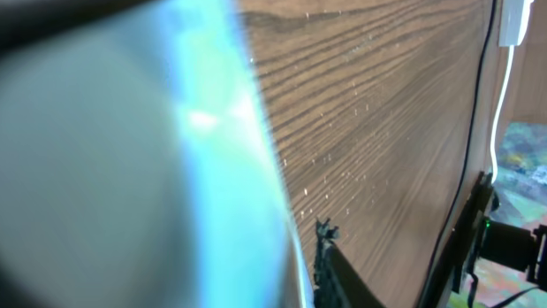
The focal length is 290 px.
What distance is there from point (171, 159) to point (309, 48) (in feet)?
0.24

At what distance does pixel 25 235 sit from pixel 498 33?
22.12 inches

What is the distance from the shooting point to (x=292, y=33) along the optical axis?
0.11 m

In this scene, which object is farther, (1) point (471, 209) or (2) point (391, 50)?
(1) point (471, 209)

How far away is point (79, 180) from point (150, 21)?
0.04 metres

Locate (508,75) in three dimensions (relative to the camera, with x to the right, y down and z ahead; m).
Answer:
(0.460, -0.153, 0.556)

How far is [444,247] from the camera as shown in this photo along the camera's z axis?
0.41 meters

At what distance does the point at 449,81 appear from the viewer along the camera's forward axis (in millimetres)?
273

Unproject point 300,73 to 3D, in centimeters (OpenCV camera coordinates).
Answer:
(1.1, -3.3, 11.6)

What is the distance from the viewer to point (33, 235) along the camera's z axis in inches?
2.42

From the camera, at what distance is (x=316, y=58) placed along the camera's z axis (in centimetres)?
12.2

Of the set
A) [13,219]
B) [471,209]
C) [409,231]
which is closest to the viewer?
[13,219]

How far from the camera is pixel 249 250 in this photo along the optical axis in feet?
0.36

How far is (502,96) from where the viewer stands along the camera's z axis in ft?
1.81

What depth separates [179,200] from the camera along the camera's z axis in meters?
0.09

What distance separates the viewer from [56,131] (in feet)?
0.20

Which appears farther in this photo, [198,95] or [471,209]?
[471,209]

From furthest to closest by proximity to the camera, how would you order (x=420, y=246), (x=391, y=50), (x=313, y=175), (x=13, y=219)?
1. (x=420, y=246)
2. (x=391, y=50)
3. (x=313, y=175)
4. (x=13, y=219)

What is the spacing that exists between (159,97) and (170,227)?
0.04m

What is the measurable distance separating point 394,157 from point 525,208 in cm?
97.4

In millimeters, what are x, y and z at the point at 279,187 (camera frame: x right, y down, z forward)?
(2, 14, 119)

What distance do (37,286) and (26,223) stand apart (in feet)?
0.05
